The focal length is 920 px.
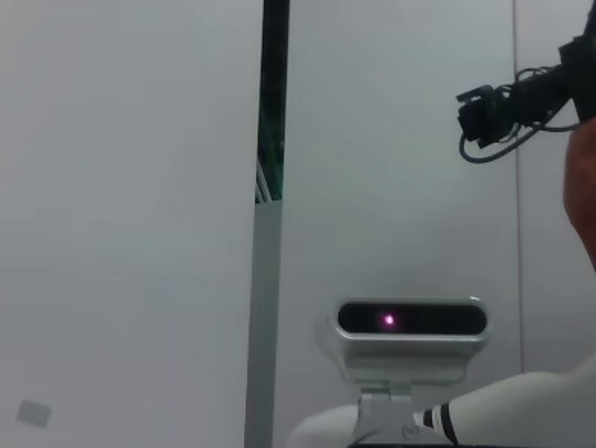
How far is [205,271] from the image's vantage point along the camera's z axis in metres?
0.81

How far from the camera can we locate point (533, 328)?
1288mm

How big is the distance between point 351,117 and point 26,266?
64.1 centimetres

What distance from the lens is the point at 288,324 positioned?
1267 mm

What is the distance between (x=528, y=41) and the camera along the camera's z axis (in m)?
1.38

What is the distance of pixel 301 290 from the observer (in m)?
1.27

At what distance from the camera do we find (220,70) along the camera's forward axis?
84.7cm

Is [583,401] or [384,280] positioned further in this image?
[384,280]

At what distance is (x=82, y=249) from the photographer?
805 millimetres

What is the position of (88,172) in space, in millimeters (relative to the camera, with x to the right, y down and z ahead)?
(-187, -46, 817)

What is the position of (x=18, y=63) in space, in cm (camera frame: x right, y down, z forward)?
(-25.5, -14.7, 82.7)

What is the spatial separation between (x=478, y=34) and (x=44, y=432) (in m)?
0.89

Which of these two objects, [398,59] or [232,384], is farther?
[398,59]

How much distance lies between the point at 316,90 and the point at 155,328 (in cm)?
61.5

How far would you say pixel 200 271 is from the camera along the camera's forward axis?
0.81 m

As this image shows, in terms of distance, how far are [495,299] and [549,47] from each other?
1.259 ft

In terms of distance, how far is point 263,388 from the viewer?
129.2 centimetres

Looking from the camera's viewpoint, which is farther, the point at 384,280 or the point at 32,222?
the point at 384,280

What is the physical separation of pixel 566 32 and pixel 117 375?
905 millimetres

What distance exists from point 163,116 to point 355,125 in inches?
20.94

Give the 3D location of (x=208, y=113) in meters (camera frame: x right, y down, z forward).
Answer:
(-0.082, -0.102, 0.839)
